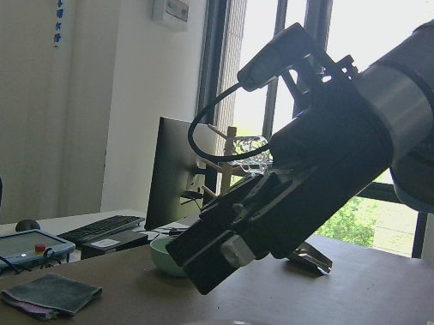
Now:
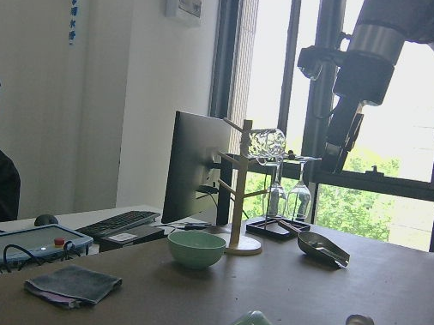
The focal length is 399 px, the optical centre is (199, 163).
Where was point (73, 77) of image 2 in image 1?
[58, 80]
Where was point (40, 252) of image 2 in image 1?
[20, 259]
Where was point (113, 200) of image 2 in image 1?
[98, 203]
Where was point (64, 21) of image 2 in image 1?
[50, 24]
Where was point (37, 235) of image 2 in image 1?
[17, 241]
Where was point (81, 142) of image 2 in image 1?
[65, 146]
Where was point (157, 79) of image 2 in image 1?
[143, 82]
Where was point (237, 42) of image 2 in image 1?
[224, 46]
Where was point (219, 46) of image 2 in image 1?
[206, 51]
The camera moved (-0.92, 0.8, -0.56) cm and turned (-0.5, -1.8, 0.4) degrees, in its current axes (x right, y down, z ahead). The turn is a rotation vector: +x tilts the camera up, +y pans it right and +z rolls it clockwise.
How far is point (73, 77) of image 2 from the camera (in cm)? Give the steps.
In image 1: (58, 80)
Lens distortion: small
Corrected for the turn = (58, 80) rotated by (0.5, 1.8, -0.4) degrees = (71, 78)
Disparity in x = 71 − 73 = -2 px, too small to triangulate
Estimated depth ≈ 251.8 cm
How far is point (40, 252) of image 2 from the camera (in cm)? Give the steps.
In image 1: (20, 259)
Lens distortion: small
Corrected for the turn = (20, 259) rotated by (0.5, 1.8, -0.4) degrees = (36, 255)
Disparity in x = 36 − 40 = -4 px, too small to triangulate
Estimated depth ≈ 107.3 cm
